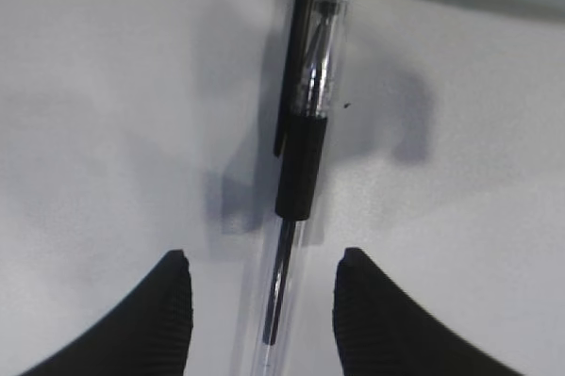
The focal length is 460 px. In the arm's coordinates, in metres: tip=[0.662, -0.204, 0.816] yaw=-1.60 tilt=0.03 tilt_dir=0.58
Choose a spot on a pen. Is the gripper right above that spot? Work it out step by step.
Pen: at (300, 174)
Going straight down, the gripper lands at: (260, 222)
Gap right in the picture ≈ 0.011 m
Gap up in the picture ≈ 0.017 m
Picture right, in the arm's axes = (cos(yaw), sin(yaw)) = (cos(-1.60), sin(-1.60)) = (-0.029, -1.000)
Picture up, in the arm's axes = (-sin(yaw), cos(yaw)) = (1.000, -0.029)
Move = gap right × picture right + gap up × picture up = 0.011 × (-0.029, -1.000) + 0.017 × (1.000, -0.029) = (0.017, -0.011) m
Goal = tip + move = (0.662, -0.204) + (0.017, -0.011) = (0.679, -0.215) m
Distance to move = √(0.017² + (-0.011)²) = 0.02025 m
Lined up (within 0.02 m)? 0.02025 ≥ 0.02, so no
